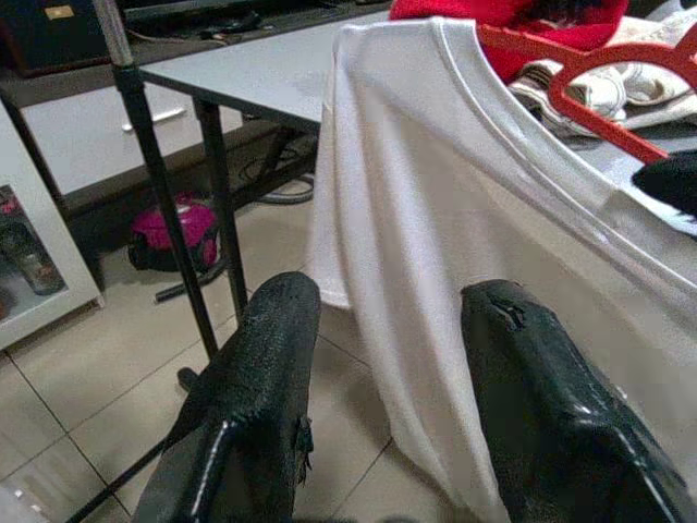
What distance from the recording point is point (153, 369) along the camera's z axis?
105.7 centimetres

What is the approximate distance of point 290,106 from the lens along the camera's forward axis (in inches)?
19.10

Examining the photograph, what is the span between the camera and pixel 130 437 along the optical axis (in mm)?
925

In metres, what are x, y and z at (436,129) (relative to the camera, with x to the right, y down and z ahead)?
(0.051, -0.082, 0.274)

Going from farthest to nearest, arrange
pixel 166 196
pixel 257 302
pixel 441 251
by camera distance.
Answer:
pixel 166 196 > pixel 441 251 > pixel 257 302

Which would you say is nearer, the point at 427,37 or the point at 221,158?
the point at 427,37

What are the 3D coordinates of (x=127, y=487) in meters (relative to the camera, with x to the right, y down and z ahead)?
(-0.430, 0.432, 0.850)

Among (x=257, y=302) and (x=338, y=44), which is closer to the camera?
(x=257, y=302)

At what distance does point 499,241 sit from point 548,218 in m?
0.054

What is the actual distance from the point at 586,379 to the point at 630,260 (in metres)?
0.193

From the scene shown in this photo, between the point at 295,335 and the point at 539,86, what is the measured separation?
420 millimetres

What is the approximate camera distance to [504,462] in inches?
2.93

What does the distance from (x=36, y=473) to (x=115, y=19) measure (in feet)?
2.828

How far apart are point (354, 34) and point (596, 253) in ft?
0.671

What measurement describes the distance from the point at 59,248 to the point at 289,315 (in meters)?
1.176

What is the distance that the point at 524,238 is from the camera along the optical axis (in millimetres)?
274

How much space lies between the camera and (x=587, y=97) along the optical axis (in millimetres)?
353

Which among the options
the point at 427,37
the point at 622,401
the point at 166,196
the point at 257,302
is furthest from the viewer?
the point at 166,196

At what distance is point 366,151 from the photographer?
340 mm

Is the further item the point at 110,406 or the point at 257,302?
the point at 110,406

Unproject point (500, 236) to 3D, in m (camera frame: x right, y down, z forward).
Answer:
(0.096, -0.016, 0.290)

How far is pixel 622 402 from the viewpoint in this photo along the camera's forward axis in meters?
0.061

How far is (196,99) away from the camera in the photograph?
591mm
